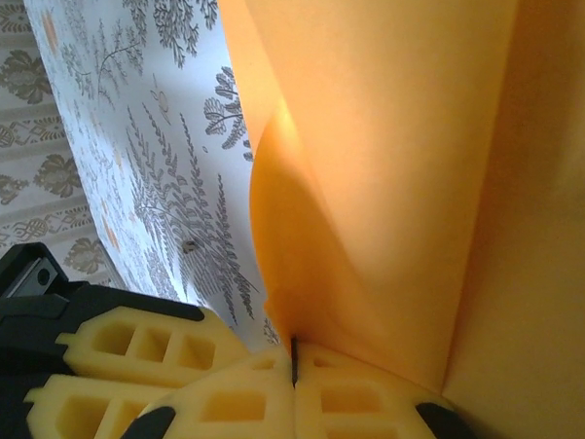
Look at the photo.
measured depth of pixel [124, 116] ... 19.4 centimeters
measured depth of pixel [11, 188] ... 53.6 centimeters
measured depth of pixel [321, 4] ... 5.6 centimeters
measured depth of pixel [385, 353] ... 7.2 centimeters
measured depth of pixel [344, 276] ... 7.2 centimeters
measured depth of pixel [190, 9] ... 9.6 centimeters
